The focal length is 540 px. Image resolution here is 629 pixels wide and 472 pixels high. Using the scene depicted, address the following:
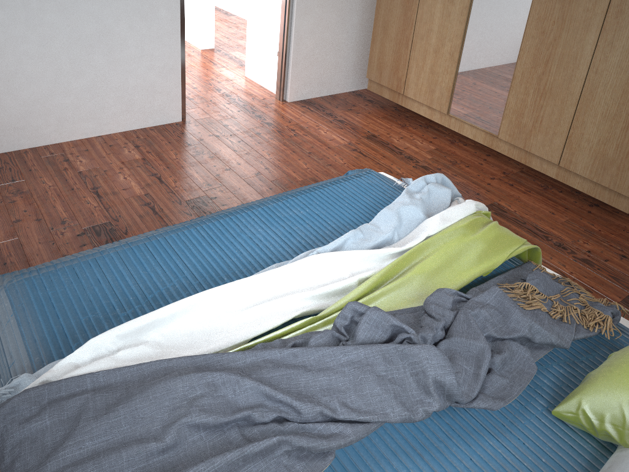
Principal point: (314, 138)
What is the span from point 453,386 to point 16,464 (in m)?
1.03

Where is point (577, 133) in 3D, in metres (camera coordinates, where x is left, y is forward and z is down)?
(-1.53, 3.13, -0.03)

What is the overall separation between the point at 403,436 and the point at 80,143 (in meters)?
2.76

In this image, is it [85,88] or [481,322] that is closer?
[481,322]

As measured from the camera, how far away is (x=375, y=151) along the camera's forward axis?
373cm

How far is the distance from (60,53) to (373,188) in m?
2.05

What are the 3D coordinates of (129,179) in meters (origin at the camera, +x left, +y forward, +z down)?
(1.07, 3.09, 0.23)

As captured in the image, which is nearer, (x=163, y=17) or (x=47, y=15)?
(x=47, y=15)

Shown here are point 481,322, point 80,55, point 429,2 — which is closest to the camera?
point 481,322

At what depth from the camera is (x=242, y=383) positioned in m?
1.34

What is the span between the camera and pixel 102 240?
2556 millimetres

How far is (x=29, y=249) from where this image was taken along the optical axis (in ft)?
8.04

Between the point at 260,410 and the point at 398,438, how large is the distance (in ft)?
1.30

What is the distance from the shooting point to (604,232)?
120 inches

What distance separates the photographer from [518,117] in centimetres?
341

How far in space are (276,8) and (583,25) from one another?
2304 mm

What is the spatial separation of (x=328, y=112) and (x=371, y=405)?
3106 mm

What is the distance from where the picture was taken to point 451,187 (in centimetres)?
263

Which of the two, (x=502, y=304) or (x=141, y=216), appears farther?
(x=141, y=216)

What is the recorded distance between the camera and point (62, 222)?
2.66m

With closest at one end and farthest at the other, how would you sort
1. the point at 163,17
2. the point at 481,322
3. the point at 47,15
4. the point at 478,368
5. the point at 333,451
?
the point at 333,451
the point at 478,368
the point at 481,322
the point at 47,15
the point at 163,17

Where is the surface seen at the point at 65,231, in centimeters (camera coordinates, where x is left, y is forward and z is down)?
(121, 259, 45)

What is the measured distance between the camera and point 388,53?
423 cm
